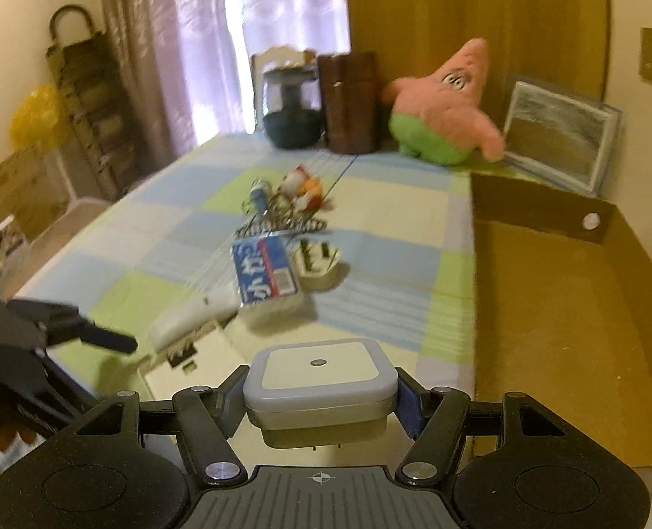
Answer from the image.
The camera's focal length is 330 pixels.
What's the distance to the open cardboard box near x=568, y=323 from the camera position? No need to be exact.

~256 millimeters

Are the camera and pixel x=270, y=50 separated by more than 800 millimeters? Reply YES or NO.

YES

Compute the depth of pixel x=220, y=332 in camera coordinates. No need to be exact.

~287 millimeters

What's the camera depth reading for the square white night-light plug near x=320, y=379? No need to be exact.

~111 millimeters

Would you say pixel x=532, y=117 sits under 200 millimeters away from the camera? Reply YES or NO.

NO

Check: pixel x=192, y=244 nearer than 800 millimeters to camera? Reply YES or NO.

YES

Find the depth of pixel x=308, y=160. No need to be exact.

~588 millimeters

i need the depth for pixel x=452, y=277
No need to be exact.

~322 millimeters

